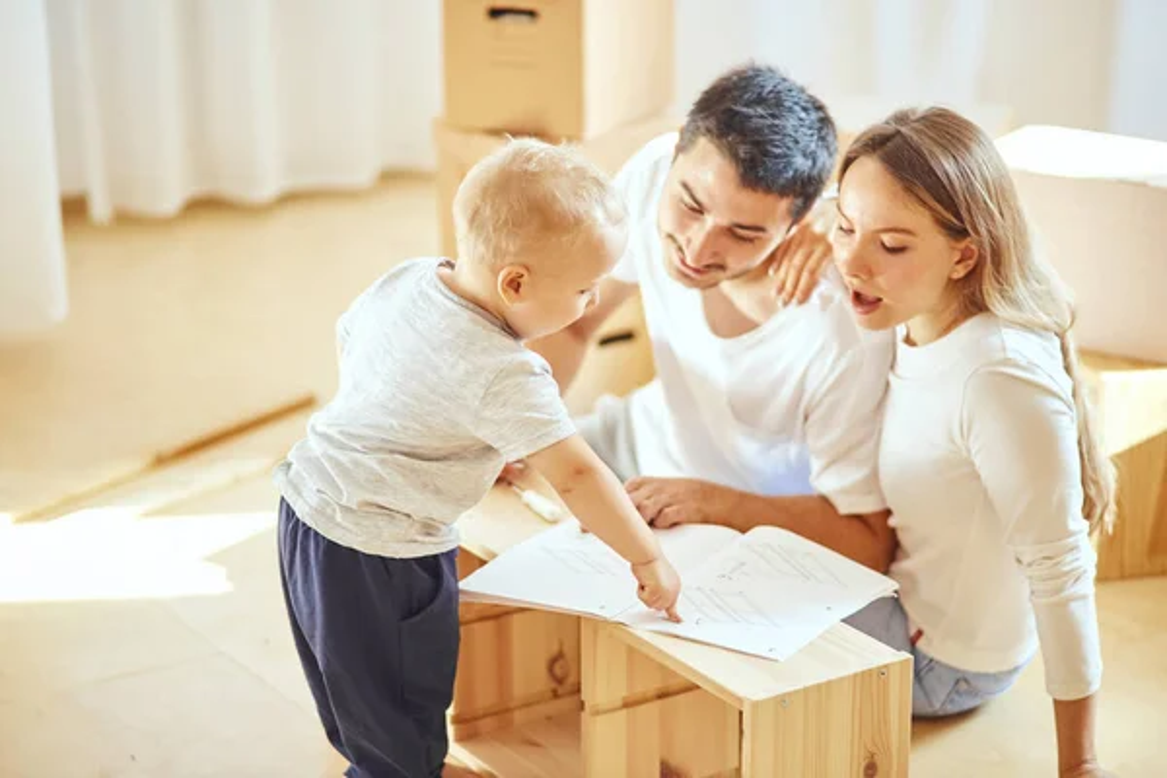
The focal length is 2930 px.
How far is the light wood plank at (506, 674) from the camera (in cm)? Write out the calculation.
Opposite edges: (455, 677), (579, 647)
True size ≈ 13.9 cm
Size in pixels = √((579 - 455)² + (677 - 647)²) = 128 px
Depth = focal length · true size / size in pixels = 2930 · 13.9 / 128 = 318.2 cm
